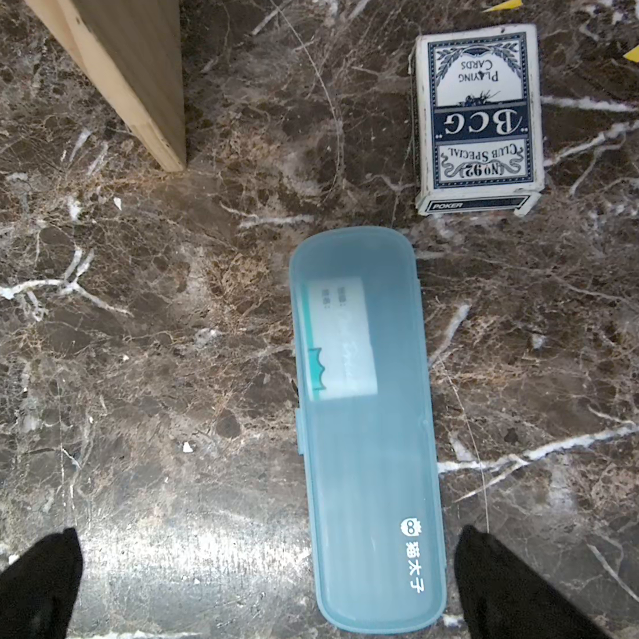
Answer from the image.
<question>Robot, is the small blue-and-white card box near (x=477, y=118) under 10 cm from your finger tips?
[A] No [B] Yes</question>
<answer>[A] No</answer>
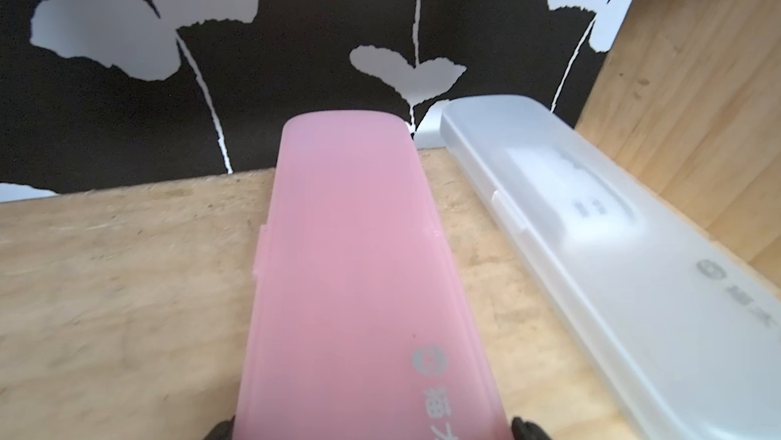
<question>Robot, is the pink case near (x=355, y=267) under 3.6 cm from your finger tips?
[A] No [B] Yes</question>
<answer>[A] No</answer>
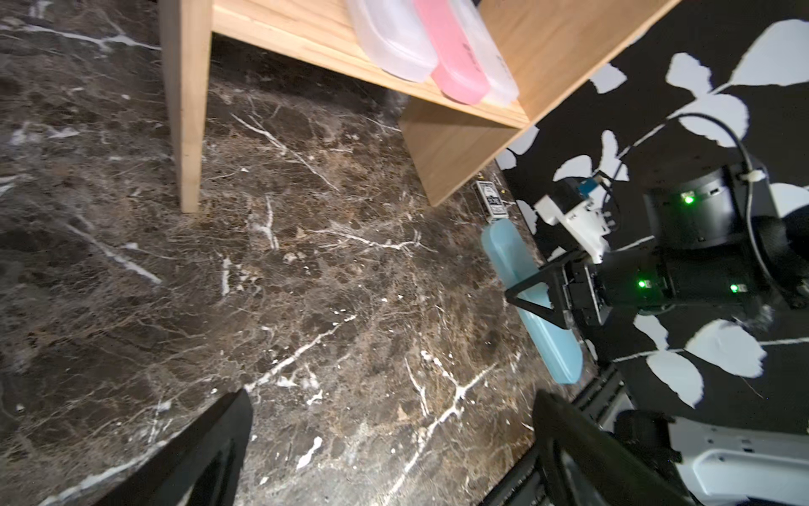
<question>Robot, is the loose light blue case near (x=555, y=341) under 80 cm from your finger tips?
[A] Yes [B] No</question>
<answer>[A] Yes</answer>
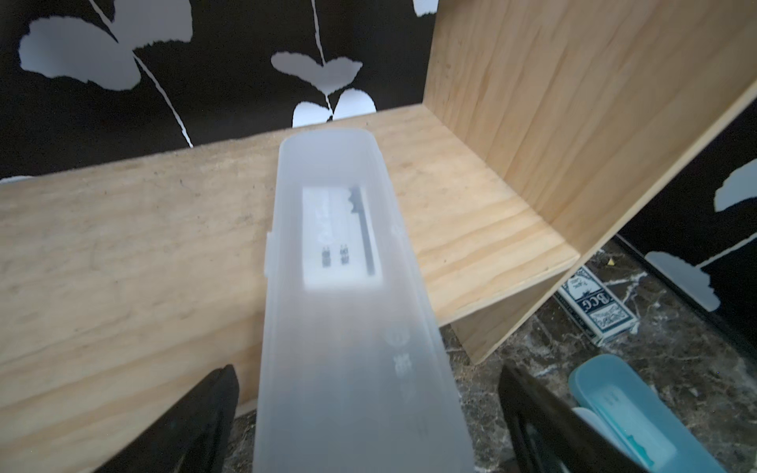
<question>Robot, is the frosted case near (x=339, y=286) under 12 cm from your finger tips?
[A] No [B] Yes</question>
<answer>[B] Yes</answer>
